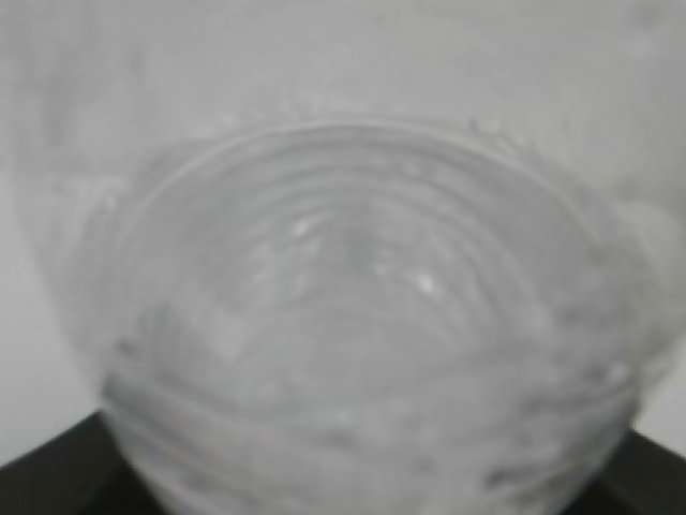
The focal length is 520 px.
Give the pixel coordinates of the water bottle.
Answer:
[376,321]

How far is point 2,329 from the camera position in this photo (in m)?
0.308

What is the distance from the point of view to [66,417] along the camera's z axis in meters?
0.262

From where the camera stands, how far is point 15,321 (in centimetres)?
31.3

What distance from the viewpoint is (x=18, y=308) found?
1.054ft

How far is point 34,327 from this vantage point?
1.016ft

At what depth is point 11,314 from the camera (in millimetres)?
317
